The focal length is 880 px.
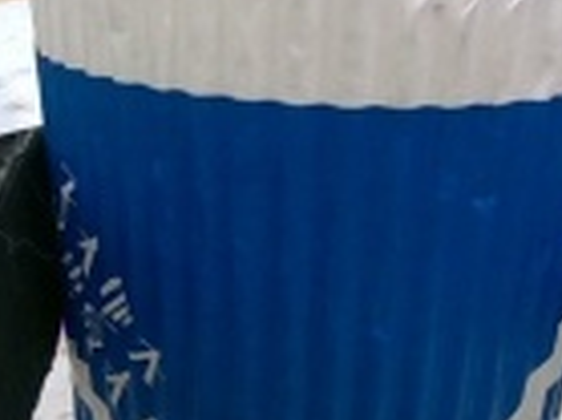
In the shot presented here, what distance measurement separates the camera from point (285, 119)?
0.223 ft

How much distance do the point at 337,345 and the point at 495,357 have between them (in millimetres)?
16

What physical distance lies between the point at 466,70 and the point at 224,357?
32mm

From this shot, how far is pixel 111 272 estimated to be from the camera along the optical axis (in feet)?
0.267

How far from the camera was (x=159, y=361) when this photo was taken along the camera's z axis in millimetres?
80

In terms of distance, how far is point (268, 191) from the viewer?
70 millimetres

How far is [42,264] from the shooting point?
92 millimetres

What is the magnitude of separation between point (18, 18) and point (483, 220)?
1.942ft

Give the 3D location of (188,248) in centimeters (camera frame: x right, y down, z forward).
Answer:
(-0.8, 0.3, 7.4)

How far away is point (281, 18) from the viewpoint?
0.065 metres

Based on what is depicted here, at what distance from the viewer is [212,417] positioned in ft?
0.259

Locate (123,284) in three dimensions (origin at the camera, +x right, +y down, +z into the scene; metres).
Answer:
(-0.015, 0.007, 0.081)

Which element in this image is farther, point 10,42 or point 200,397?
point 10,42

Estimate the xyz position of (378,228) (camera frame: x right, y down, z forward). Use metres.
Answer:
(0.008, 0.002, 0.071)

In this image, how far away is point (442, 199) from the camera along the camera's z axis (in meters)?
0.072

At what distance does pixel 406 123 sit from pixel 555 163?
17 millimetres

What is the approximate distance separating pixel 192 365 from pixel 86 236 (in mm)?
16

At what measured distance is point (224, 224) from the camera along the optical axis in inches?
2.84
